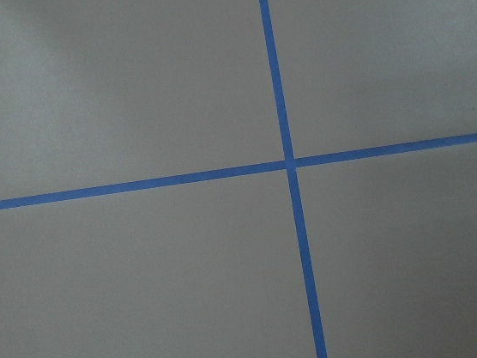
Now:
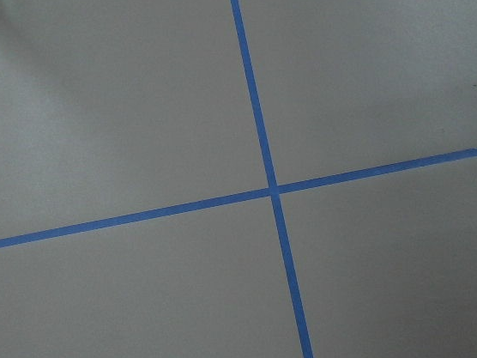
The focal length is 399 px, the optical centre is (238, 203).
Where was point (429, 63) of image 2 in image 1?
[462, 36]
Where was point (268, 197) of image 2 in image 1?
[284, 171]
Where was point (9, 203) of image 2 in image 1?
[2, 162]
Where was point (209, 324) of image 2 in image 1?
[215, 302]
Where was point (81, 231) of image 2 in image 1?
[79, 197]
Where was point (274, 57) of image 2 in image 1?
[296, 20]
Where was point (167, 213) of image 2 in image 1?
[174, 182]
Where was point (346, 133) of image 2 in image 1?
[370, 106]
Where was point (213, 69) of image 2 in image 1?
[229, 29]
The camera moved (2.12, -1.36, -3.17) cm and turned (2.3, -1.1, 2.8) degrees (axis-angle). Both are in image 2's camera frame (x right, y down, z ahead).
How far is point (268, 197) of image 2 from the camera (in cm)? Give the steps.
Match in image 1: (284, 171)
Lens distortion: small
Corrected for the turn = (284, 171) rotated by (-2.3, 1.1, -2.8) degrees = (290, 185)
Disparity in x = 290 - 268 = 22 px
Pixels from centre = 290 - 238 = 52 px
Depth = (focal length * move right - pixels from centre * move ahead) / disparity = (399 * 2.12 - 52 * (-3.17)) / 22 = (845.88 - (-164.84)) / 22 = 1010.72 / 22 = 45.9 cm
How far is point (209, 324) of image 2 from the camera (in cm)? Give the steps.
Match in image 1: (215, 302)
Lens distortion: small
Corrected for the turn = (215, 302) rotated by (-2.3, 1.1, -2.8) degrees = (228, 320)
Disparity in x = 228 - 209 = 19 px
Pixels from centre = 228 - 238 = -10 px
Depth = (focal length * move right - pixels from centre * move ahead) / disparity = (399 * 2.12 - (-10) * (-3.17)) / 19 = (845.88 - 31.7) / 19 = 814.18 / 19 = 42.9 cm
